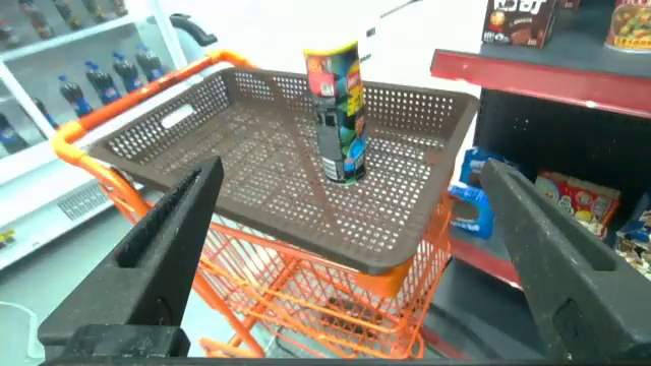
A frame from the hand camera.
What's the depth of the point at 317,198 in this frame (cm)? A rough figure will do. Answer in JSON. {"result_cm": 49}
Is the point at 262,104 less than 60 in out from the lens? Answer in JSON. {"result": true}
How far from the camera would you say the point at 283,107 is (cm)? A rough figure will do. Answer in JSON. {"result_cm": 66}
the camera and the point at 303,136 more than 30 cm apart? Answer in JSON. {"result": true}
